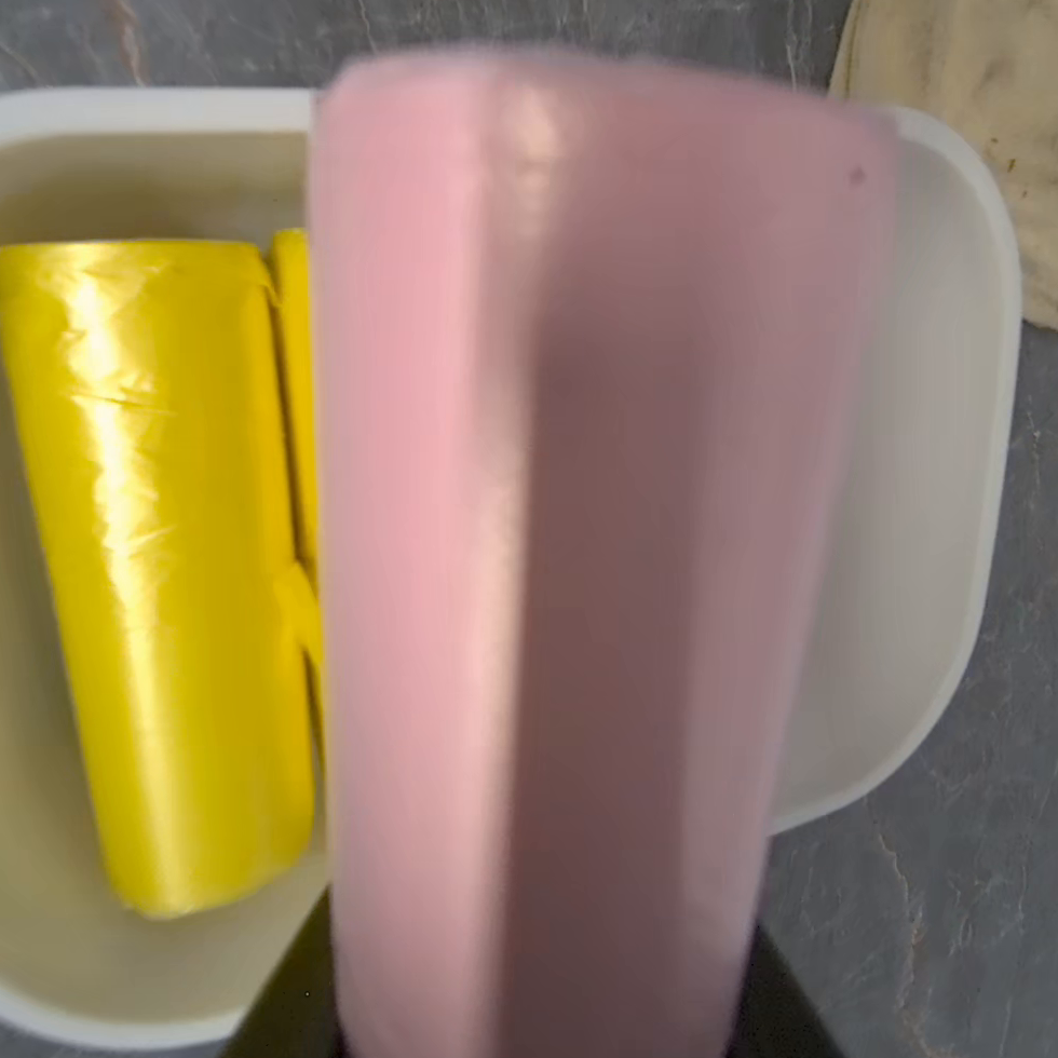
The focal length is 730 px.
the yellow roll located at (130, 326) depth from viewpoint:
5 inches.
